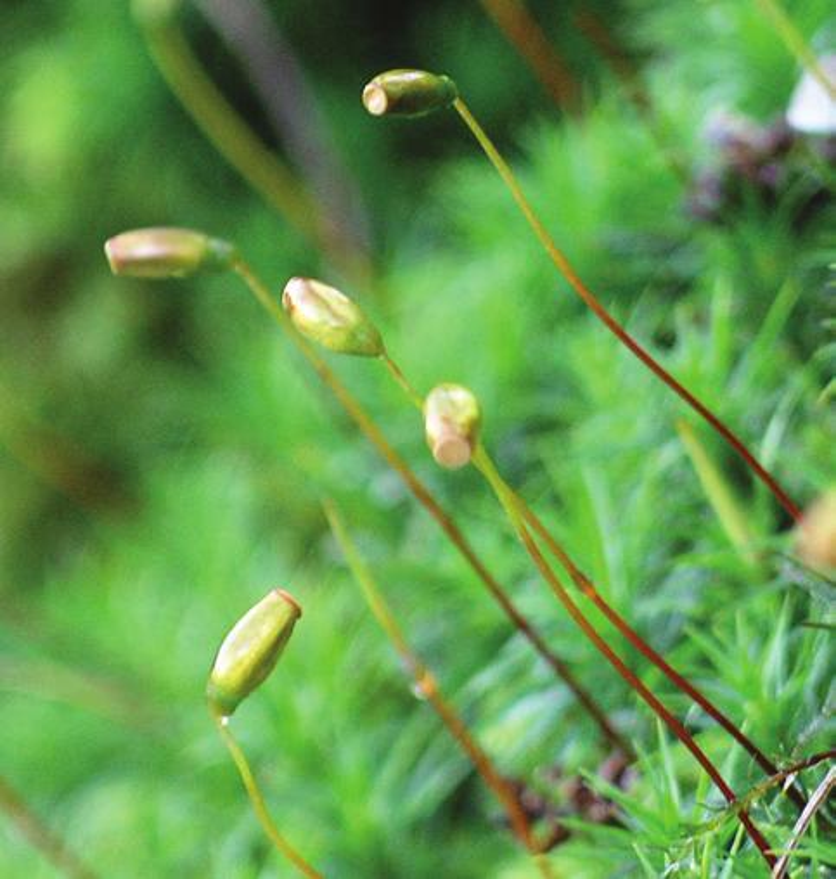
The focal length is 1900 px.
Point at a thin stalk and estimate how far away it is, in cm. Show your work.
Location: (430, 507)
Edges: (239, 262), (627, 753)
Size in pixels = sqrt((627 - 239)^2 + (753 - 262)^2) = 626 px
Real size ≈ 2.4 cm
Depth = focal length * real size / size in pixels = 1900 * 2.4 / 626 = 7.3 cm
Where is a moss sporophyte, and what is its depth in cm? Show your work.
Location: (449, 97)
Edges: (393, 73), (798, 519)
Size in pixels = sqrt((798 - 393)^2 + (519 - 73)^2) = 602 px
Real size ≈ 2.1 cm
Depth = focal length * real size / size in pixels = 1900 * 2.1 / 602 = 6.6 cm
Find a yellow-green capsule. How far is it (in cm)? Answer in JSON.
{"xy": [167, 253], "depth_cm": 7.2}
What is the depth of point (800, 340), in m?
0.08
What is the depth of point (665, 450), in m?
0.08
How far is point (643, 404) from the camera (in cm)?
8.6
